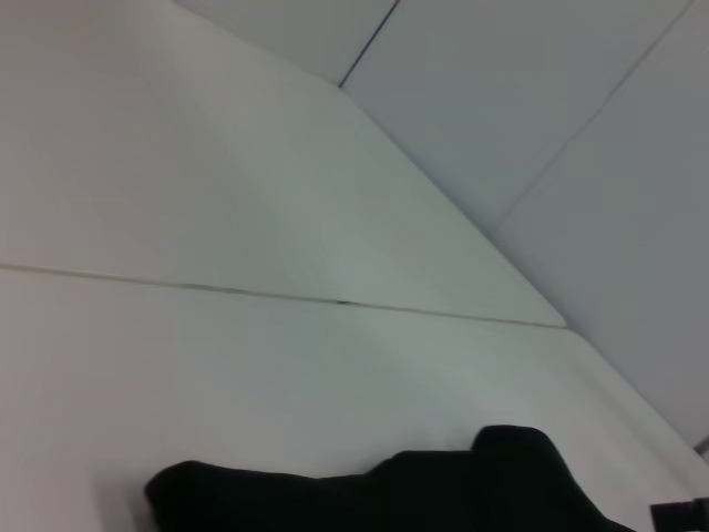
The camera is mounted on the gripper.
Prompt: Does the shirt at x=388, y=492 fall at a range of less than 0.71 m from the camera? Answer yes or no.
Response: Yes.

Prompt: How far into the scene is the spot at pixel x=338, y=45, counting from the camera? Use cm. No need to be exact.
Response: 109 cm.

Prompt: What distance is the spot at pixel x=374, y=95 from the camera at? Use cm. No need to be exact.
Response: 110 cm.

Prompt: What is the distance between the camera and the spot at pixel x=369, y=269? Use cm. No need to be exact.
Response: 59 cm.

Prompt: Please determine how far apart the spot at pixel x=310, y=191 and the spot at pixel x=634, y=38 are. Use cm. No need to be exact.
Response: 49 cm.

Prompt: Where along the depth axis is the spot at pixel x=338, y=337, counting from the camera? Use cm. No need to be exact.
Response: 46 cm.

